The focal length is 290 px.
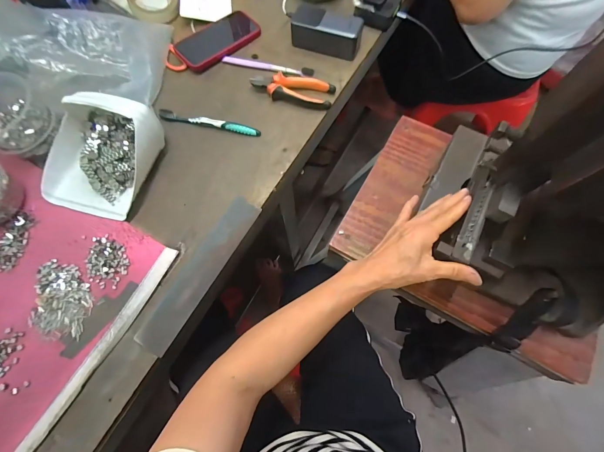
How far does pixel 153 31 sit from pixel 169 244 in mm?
420

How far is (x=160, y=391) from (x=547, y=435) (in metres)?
1.173

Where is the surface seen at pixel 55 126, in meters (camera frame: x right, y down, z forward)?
(-0.405, -0.163, 0.471)

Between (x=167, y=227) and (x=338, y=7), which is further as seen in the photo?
(x=338, y=7)

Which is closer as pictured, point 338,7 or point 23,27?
point 23,27

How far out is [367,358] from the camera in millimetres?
518

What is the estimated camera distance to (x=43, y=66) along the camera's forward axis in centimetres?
46.2

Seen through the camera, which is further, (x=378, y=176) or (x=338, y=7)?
(x=338, y=7)

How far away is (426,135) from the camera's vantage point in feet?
1.759

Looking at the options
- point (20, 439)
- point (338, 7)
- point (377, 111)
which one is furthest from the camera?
point (377, 111)

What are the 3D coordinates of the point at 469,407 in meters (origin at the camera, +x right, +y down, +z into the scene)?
(0.531, 0.578, 0.912)

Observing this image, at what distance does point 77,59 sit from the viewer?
1.594ft

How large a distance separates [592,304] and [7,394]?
0.780 meters

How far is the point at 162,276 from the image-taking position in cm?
41.7

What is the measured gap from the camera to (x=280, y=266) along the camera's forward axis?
0.992 m

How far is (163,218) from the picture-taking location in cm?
45.2

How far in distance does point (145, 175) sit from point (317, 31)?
0.400m

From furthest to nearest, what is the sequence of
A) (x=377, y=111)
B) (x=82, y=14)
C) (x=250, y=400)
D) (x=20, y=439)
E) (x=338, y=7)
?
(x=377, y=111)
(x=338, y=7)
(x=82, y=14)
(x=20, y=439)
(x=250, y=400)

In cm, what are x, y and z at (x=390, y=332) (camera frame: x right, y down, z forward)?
(32.3, 39.0, 105.3)

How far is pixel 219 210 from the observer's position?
17.81 inches

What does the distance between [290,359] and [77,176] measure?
0.439m

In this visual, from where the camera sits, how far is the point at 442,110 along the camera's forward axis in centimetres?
91.5

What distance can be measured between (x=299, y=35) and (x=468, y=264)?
0.508 meters
